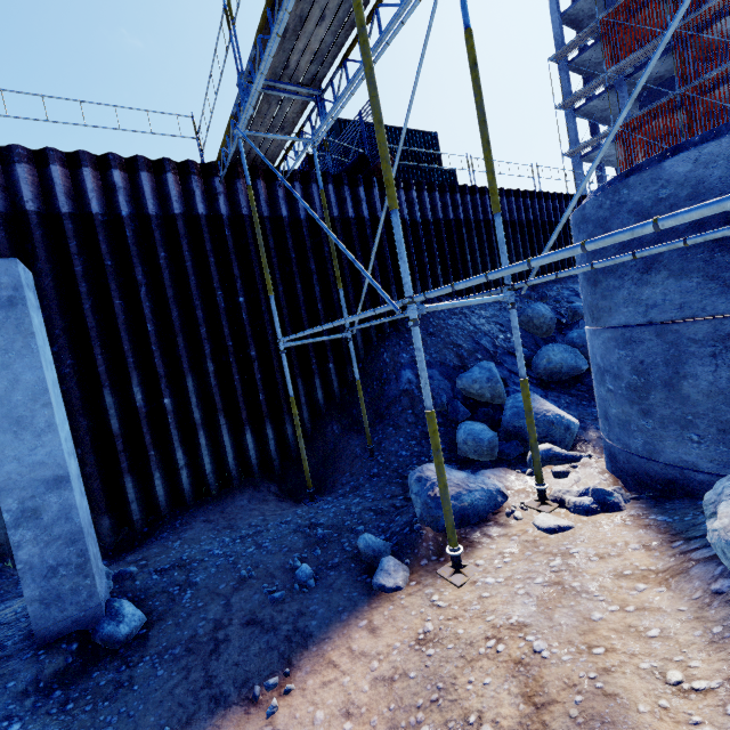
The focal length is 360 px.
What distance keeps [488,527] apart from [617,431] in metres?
1.97

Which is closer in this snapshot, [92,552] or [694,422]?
[694,422]

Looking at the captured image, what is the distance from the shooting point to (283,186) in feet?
31.2

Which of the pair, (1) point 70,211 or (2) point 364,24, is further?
(1) point 70,211

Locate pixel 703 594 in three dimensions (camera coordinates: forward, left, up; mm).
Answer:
(2156, -1998, -1358)

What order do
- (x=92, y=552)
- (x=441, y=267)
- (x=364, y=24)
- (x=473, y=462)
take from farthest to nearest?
(x=441, y=267), (x=473, y=462), (x=92, y=552), (x=364, y=24)

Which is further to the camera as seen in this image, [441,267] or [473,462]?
[441,267]

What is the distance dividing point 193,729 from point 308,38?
853 cm

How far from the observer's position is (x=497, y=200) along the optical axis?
4.20 metres

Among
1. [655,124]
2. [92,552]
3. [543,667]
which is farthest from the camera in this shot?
[655,124]

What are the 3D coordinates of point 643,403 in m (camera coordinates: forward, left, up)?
(3.99, -3.05, -0.42)

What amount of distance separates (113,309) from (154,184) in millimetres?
2939

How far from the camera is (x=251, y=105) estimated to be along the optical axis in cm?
589

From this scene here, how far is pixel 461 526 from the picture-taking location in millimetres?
4574

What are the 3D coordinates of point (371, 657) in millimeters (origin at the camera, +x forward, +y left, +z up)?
(3150, -54, -2525)

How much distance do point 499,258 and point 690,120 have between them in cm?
2326

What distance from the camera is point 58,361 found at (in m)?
7.02

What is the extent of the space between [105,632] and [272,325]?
6.49 meters

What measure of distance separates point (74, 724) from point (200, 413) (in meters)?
5.58

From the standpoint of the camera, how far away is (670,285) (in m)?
3.53

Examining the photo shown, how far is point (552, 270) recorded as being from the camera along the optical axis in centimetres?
1538

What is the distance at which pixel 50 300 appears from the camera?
6941 mm

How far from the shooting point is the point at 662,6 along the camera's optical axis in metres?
27.1
